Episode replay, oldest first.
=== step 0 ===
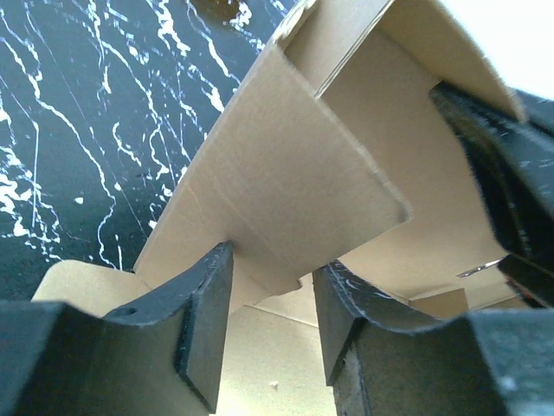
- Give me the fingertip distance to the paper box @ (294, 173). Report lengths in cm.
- 6 centimeters.
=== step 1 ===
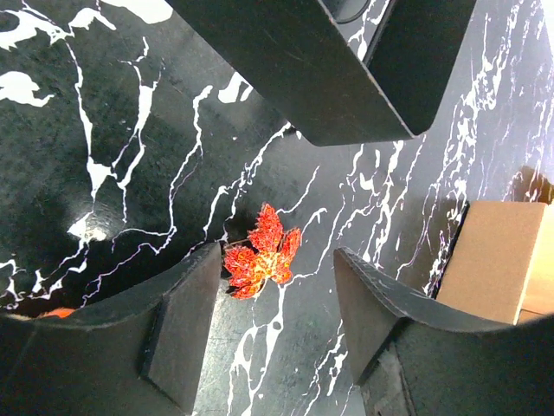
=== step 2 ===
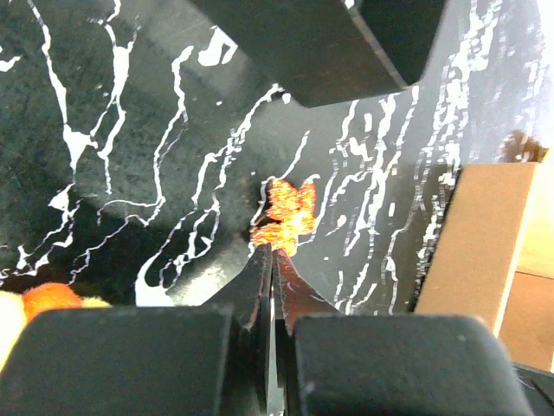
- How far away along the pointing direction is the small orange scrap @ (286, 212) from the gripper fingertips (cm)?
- 3 centimeters.
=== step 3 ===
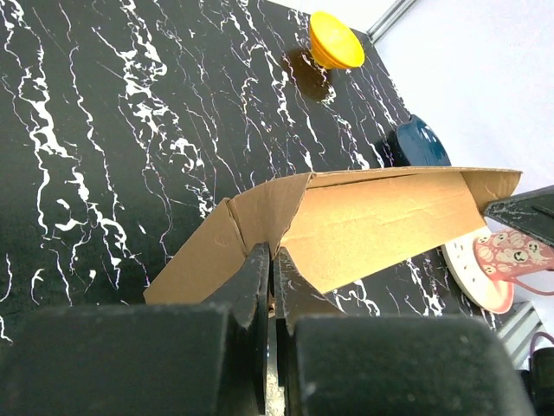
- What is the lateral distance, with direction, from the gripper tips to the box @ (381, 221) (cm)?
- 7 centimeters right.
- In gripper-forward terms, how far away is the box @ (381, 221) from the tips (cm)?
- 6 centimeters.
